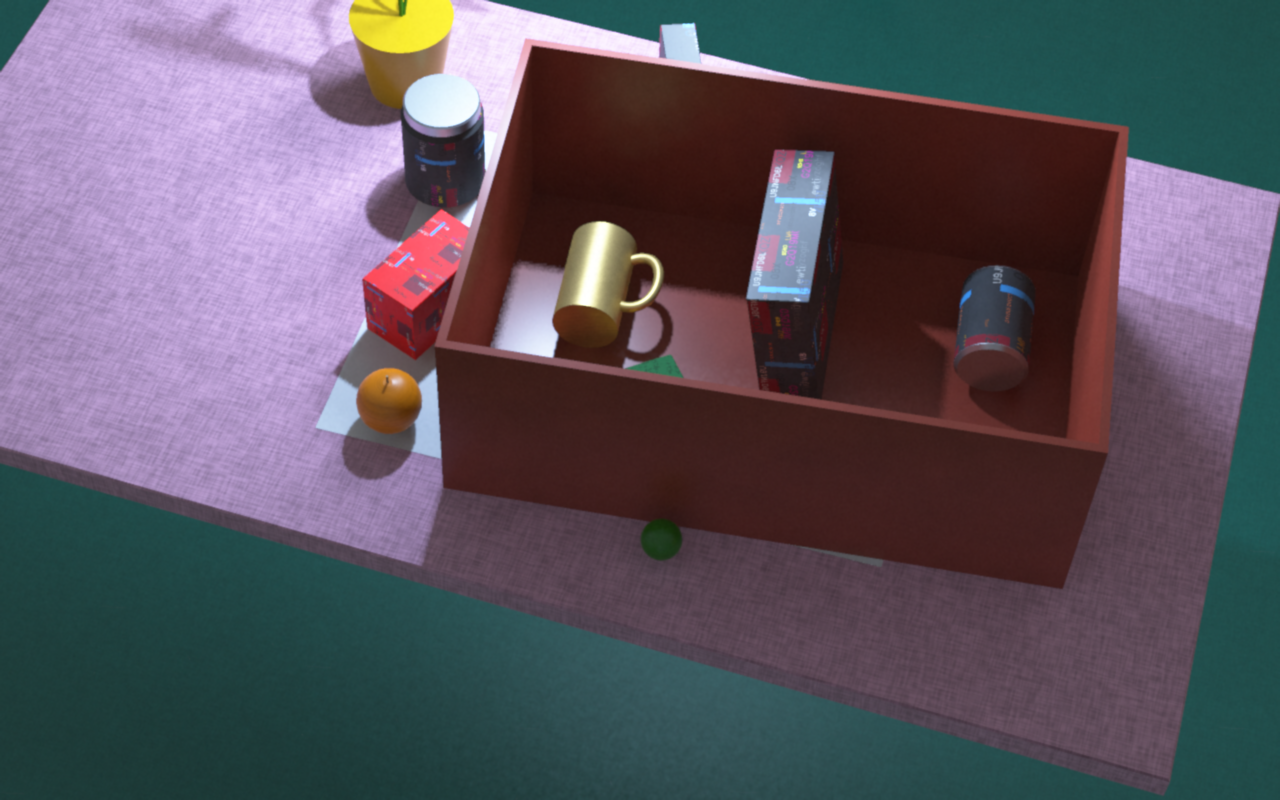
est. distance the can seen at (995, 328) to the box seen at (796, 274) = 0.23 meters
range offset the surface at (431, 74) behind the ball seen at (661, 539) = 0.34 meters
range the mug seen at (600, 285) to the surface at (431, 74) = 0.36 meters
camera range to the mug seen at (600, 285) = 2.30 meters
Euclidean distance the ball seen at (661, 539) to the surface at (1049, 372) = 0.46 meters
